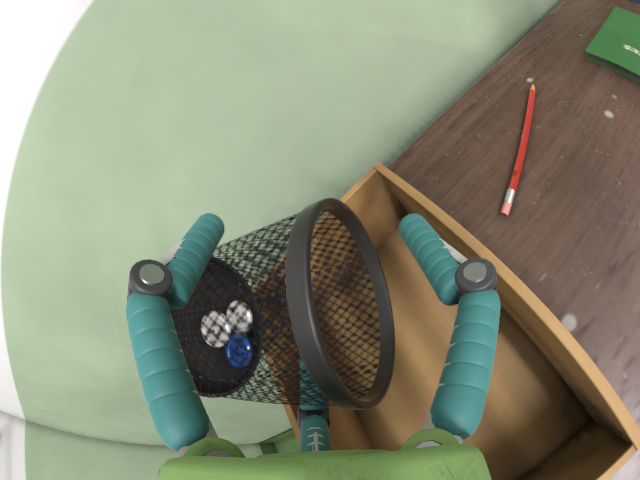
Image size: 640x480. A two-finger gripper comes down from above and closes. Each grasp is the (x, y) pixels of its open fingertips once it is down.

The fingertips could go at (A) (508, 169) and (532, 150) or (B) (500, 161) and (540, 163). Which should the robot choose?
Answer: B

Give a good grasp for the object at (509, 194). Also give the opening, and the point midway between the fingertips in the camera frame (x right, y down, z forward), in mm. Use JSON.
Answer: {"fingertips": [[510, 137], [539, 142]], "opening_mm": 29, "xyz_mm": [190, -93, 184]}

